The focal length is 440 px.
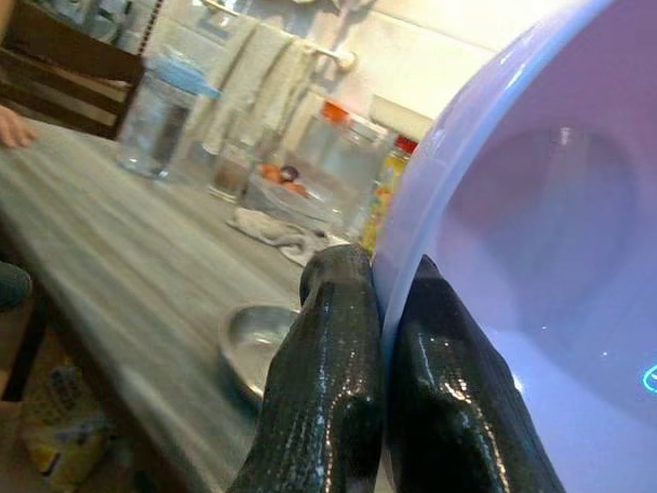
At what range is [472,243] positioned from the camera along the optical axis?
5.02 inches

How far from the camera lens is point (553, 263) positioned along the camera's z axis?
0.136 meters

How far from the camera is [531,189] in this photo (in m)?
0.125

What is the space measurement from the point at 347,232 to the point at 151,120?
1.468 ft

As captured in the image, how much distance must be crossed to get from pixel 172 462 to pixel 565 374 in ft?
0.728

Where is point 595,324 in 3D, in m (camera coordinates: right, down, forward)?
(0.086, 0.025, 0.141)

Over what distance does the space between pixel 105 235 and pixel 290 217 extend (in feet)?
1.111

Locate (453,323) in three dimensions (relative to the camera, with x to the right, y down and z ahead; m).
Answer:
(0.018, 0.011, 0.064)

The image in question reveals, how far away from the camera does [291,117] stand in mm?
1087

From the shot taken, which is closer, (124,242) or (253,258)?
(124,242)

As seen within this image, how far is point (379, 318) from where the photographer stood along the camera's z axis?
0.069m

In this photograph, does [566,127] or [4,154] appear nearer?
[566,127]

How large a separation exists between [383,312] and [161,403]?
25.3cm

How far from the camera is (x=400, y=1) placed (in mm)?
955

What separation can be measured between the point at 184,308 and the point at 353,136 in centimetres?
67.0

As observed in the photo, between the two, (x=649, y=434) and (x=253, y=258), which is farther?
(x=253, y=258)

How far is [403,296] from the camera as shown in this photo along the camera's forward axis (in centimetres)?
6.7

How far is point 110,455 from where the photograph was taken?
3.361ft

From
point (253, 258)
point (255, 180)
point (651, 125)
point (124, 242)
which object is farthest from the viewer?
point (255, 180)

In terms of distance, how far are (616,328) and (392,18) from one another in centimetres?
98.4

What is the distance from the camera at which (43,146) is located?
578mm

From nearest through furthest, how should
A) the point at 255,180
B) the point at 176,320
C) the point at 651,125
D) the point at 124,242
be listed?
the point at 651,125, the point at 176,320, the point at 124,242, the point at 255,180

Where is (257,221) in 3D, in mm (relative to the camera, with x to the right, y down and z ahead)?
(-110, -40, 673)
